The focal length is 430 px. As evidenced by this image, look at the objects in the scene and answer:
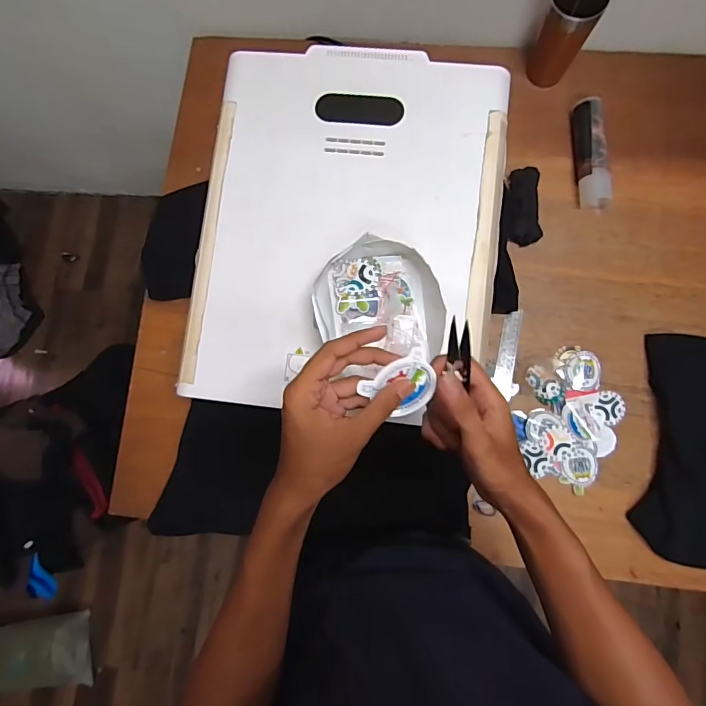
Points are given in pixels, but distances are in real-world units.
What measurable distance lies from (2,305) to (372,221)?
173.2 centimetres

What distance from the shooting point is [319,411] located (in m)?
0.34

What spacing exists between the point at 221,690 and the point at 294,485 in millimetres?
168

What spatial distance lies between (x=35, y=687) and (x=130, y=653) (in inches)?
11.04

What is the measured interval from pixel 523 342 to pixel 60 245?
1767mm

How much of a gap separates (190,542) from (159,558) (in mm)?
124

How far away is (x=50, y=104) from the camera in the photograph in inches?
67.10

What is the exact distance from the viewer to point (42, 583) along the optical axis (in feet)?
2.58

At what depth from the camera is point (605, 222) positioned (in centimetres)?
74.0

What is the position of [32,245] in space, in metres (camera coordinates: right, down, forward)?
(-1.261, -0.425, 1.699)

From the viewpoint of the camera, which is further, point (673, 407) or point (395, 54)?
point (673, 407)

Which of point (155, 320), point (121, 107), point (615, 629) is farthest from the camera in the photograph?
point (121, 107)

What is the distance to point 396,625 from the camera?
1.258 ft

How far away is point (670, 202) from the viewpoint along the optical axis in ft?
2.41

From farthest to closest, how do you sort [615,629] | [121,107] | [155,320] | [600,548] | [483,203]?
[121,107], [155,320], [600,548], [483,203], [615,629]

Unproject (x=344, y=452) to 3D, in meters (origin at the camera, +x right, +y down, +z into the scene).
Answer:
(-0.007, 0.081, 0.352)

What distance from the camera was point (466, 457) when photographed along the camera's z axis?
0.35 meters

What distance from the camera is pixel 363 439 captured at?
355 mm

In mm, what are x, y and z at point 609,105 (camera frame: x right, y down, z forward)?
(438, -422, 736)

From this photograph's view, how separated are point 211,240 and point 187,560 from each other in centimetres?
129.6

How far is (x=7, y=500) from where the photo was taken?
719mm

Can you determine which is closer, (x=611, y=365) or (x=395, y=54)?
(x=395, y=54)

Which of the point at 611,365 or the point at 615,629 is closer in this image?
the point at 615,629
